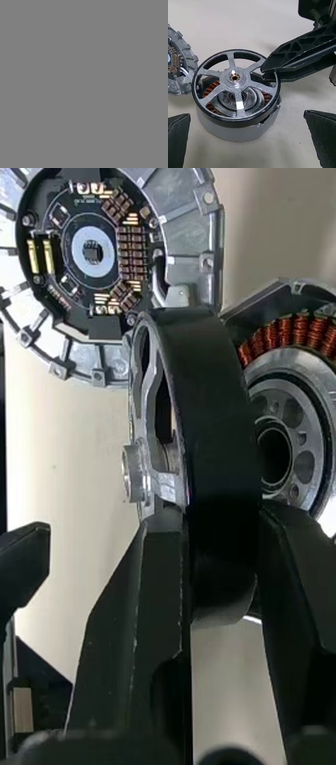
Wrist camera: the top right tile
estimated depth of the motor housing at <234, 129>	154 mm
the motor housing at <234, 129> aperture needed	71 mm
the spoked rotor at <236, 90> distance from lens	145 mm
